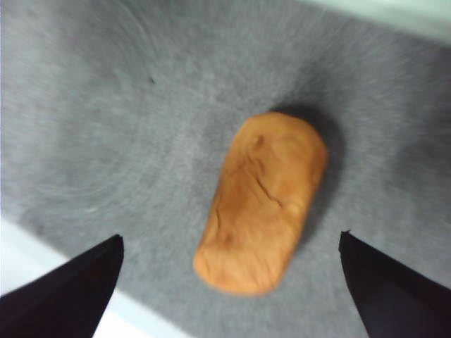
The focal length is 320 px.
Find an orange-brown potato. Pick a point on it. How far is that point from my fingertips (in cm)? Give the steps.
Where the fingertips would meet: at (233, 244), depth ≈ 12.3 cm
Orange-brown potato: at (276, 158), depth ≈ 14.0 cm
Ahead = object depth - fingertip depth = 14.0 - 12.3 = 1.7 cm
Right of the fingertips ≈ 1.9 cm
Down from the fingertips ≈ -3.4 cm
Straight-line distance = sqrt(ahead^2 + right^2 + down^2) = sqrt(1.7^2 + 1.9^2 + (-3.4)^2) = 4.2 cm
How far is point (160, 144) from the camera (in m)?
0.204
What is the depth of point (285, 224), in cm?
13.7
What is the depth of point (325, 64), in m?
0.171
